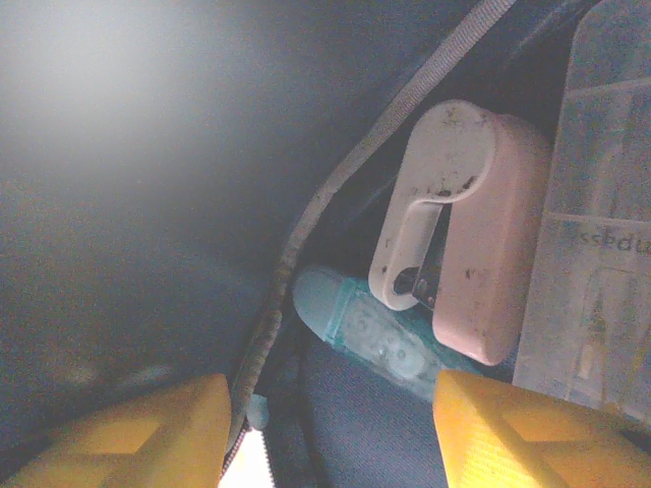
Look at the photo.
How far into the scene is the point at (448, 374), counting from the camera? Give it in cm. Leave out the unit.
8.6
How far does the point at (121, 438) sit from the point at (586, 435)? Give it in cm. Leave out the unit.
7.7
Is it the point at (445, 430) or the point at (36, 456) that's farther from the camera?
point at (445, 430)
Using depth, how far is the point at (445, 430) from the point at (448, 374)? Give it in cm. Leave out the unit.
1.3
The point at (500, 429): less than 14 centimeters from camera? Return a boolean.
True
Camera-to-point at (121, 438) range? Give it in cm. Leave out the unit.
6.6
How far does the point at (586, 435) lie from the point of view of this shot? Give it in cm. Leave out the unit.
6.3
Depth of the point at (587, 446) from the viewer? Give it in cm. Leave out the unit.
6.0
